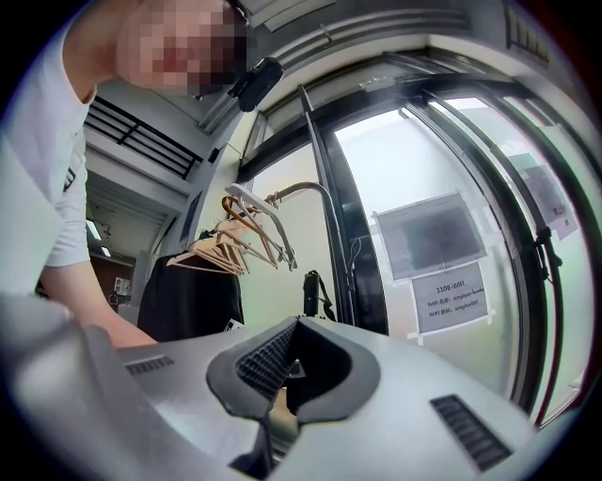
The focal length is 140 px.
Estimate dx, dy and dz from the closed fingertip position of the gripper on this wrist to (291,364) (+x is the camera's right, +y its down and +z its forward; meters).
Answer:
(-0.001, 0.043, -0.015)

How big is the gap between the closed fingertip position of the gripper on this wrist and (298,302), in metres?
0.612

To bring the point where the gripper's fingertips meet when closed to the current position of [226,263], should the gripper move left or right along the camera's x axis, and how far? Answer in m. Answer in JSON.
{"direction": "left", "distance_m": 0.317}

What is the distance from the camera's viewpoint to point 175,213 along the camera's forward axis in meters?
1.627

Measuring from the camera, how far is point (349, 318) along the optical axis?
26.8 centimetres

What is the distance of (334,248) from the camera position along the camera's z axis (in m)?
0.331

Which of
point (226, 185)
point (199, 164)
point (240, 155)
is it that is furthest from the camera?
point (199, 164)

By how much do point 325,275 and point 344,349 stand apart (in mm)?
600

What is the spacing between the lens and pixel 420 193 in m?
0.503

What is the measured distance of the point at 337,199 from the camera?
66.9 cm

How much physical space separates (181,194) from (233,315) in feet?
6.549

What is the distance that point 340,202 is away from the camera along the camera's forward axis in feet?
2.287

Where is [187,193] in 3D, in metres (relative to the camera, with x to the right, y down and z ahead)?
(-1.638, -0.707, 1.666)

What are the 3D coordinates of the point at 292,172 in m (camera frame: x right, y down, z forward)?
(-0.077, -0.571, 1.076)

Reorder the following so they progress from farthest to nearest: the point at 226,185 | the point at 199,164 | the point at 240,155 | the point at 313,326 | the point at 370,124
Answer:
the point at 199,164 → the point at 240,155 → the point at 226,185 → the point at 370,124 → the point at 313,326

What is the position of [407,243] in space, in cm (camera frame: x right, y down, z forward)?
(42.5, 0.3, 49.2)

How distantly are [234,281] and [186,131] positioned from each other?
10.772 ft

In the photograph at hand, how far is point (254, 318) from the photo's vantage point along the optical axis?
76.2 cm

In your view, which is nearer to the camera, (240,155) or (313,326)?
(313,326)

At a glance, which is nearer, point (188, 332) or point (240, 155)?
point (188, 332)

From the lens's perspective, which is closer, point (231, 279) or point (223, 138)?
point (231, 279)

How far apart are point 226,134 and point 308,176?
5.566ft

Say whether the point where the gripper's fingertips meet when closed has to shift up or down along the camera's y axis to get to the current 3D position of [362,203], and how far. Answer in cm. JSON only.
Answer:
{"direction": "up", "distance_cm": 24.7}

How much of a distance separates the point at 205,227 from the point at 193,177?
178.2cm

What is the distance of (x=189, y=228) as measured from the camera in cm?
100.7

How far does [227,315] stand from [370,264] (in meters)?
0.724

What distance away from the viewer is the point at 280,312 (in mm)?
697
